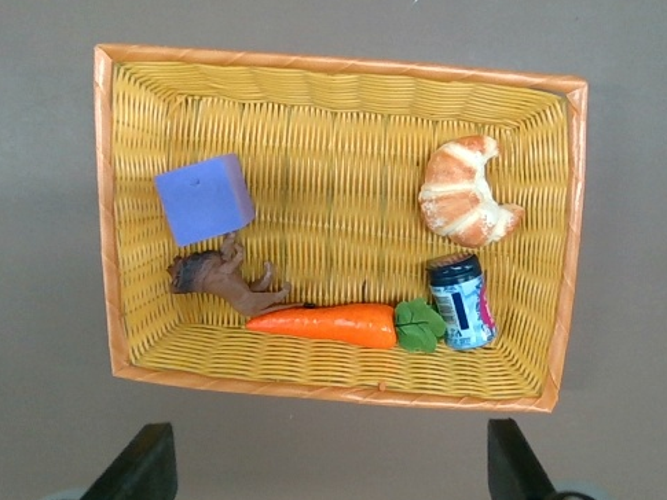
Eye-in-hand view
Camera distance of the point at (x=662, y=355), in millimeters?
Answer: 500
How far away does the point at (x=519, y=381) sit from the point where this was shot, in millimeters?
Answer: 478
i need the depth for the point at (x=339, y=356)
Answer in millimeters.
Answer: 498
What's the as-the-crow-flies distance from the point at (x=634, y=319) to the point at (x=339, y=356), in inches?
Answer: 11.3
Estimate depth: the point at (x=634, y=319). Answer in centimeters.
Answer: 49.5
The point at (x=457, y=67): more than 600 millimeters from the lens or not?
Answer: nope
